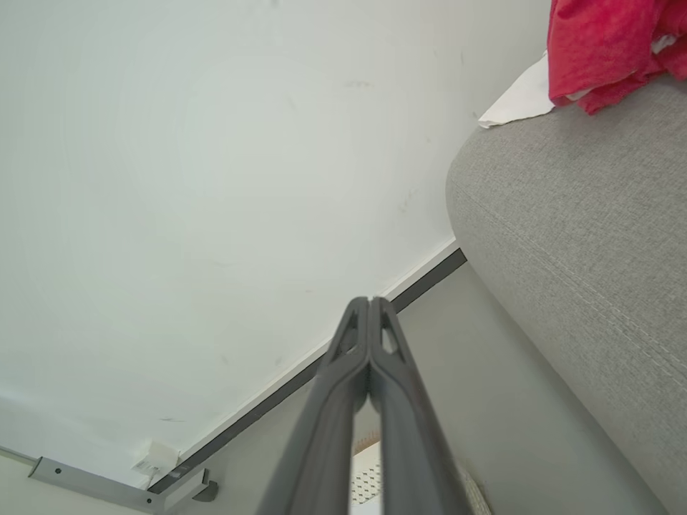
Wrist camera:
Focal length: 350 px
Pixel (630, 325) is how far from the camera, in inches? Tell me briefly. The depth of pixel (630, 325) is 7.0 in.
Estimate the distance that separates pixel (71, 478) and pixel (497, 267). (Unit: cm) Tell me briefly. The Euclidean distance from pixel (71, 478) to pixel (497, 267) measures 102.7 cm.
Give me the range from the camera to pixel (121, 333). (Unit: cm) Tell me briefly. Along the camera's viewing axis, pixel (121, 333) is 79.7 cm out.
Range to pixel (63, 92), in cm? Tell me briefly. In this image, the depth of pixel (63, 92) is roughly 57.1 cm.
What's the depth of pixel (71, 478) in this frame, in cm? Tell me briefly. Seen from the camera, pixel (71, 478) lies at a depth of 78.2 cm.
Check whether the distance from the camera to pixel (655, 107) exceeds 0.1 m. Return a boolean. True
